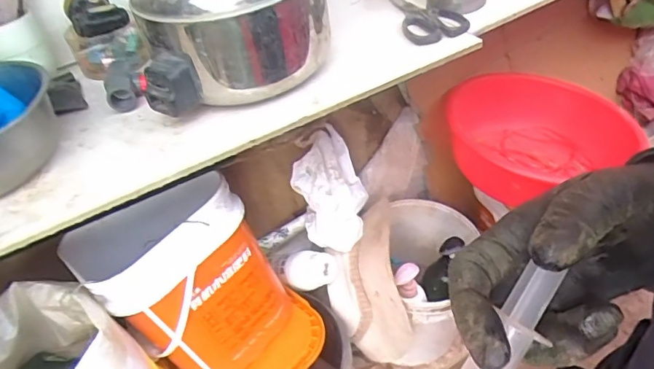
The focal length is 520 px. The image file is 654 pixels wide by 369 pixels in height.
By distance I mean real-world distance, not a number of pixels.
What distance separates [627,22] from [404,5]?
0.709 metres

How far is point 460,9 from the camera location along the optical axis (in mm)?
721

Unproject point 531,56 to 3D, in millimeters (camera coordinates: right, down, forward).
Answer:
(481, -301, 1222)

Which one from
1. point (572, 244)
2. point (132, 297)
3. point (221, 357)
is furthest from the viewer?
point (221, 357)

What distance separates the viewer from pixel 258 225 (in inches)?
42.05

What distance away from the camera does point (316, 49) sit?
610mm

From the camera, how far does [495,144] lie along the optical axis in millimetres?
1182

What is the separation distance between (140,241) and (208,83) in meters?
0.447

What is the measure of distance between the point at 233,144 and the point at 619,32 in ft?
3.809

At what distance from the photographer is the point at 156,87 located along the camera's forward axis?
580 mm

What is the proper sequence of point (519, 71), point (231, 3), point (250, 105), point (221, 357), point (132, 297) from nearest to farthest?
point (231, 3) → point (250, 105) → point (132, 297) → point (221, 357) → point (519, 71)

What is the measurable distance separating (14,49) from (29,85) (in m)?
0.136

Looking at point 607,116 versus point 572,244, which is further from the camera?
point 607,116

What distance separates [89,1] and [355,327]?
700 millimetres

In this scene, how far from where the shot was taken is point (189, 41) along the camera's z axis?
21.91 inches

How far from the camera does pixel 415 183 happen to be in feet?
3.780

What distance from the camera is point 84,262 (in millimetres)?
913

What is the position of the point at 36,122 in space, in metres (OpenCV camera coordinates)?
(-0.312, -0.066, 0.557)

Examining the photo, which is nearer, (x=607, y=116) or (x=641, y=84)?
(x=607, y=116)

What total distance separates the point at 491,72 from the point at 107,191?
91.3 centimetres

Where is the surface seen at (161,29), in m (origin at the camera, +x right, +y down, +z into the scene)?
(-0.180, -0.169, 0.565)

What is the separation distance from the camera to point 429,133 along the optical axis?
110.3 cm

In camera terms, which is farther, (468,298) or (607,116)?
(607,116)
